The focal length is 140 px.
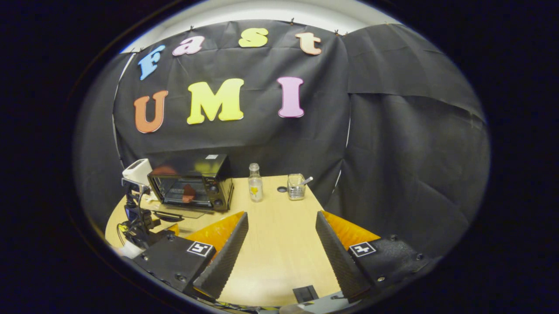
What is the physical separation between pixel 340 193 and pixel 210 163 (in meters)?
0.97

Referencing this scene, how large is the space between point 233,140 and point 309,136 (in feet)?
1.58

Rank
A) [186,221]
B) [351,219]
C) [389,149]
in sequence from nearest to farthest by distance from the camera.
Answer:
1. [186,221]
2. [389,149]
3. [351,219]

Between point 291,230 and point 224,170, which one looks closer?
point 291,230

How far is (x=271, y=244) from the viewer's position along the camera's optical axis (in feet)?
1.24

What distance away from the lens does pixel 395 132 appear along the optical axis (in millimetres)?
516

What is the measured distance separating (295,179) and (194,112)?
0.73 metres

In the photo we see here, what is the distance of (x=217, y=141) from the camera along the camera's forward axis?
79.8cm

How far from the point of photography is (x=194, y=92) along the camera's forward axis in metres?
0.64

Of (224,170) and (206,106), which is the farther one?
(206,106)

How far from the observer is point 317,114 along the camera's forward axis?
2.749ft

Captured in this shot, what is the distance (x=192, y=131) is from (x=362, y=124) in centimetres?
106.7

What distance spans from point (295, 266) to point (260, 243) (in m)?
0.15

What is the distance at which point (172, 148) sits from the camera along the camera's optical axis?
72.5cm

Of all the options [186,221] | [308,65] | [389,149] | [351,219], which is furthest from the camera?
[351,219]

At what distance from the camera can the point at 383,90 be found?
0.51 m

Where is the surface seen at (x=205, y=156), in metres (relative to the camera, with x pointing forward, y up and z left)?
(0.633, 0.024, 0.376)

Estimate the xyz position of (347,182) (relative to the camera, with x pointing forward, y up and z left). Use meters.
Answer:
(0.943, -0.178, -0.506)

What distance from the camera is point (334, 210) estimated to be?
109.8cm

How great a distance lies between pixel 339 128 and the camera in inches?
34.58

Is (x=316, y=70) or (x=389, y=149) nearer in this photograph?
(x=389, y=149)

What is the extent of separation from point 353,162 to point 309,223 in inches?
24.38

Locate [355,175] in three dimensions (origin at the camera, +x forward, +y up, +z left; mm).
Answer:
(857, -117, -526)
